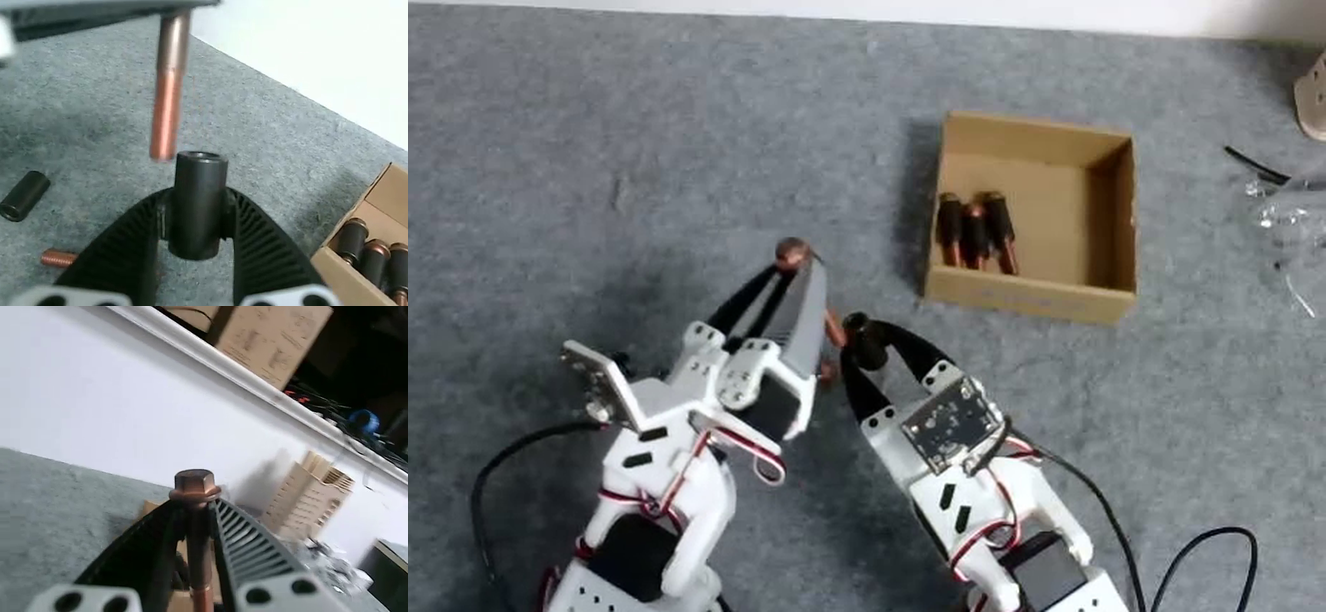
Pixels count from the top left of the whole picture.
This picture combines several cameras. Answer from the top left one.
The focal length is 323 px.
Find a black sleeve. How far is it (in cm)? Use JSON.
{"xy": [199, 202], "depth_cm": 11.4}
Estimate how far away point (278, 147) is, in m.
0.360
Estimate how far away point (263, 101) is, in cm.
43.6
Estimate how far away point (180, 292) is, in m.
0.207
